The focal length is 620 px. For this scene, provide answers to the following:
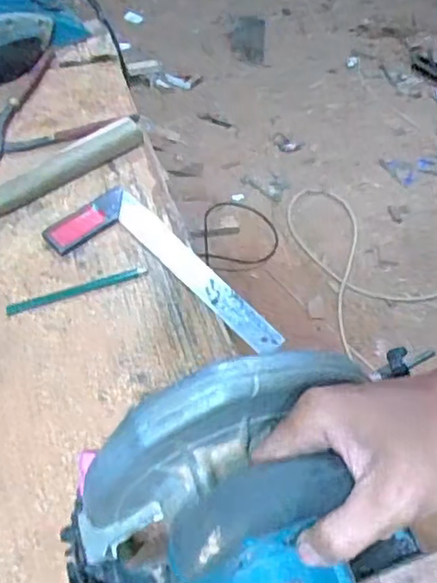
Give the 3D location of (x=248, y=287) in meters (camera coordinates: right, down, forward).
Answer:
(0.078, -0.012, 1.615)

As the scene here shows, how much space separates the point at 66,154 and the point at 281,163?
119.4 centimetres

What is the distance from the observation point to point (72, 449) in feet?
2.095

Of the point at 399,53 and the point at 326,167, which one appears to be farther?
the point at 399,53

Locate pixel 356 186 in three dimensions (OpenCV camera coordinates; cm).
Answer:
(42.1, -32.0, 188.2)

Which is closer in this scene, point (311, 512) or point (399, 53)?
point (311, 512)

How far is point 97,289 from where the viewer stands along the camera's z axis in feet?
2.454

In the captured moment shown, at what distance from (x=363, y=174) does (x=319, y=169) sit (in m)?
0.136

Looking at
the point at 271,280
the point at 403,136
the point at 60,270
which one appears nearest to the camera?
the point at 60,270

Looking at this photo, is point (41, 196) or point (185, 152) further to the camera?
point (185, 152)

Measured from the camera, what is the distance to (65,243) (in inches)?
31.07

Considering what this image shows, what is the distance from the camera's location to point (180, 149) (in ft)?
6.507

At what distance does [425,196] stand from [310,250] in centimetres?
45.0

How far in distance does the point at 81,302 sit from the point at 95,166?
8.50 inches

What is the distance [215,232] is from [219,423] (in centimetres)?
133.6

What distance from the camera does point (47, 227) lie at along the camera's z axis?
804mm

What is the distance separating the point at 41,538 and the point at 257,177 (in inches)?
57.62

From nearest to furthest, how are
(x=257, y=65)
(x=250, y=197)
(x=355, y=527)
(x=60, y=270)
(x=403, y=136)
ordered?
(x=355, y=527), (x=60, y=270), (x=250, y=197), (x=403, y=136), (x=257, y=65)

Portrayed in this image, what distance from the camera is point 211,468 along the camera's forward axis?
376mm

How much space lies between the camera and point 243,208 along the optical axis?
1.782 meters

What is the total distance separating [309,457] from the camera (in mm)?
316

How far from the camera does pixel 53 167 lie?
0.837 m

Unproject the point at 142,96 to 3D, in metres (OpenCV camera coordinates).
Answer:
(-0.266, -0.692, 2.207)
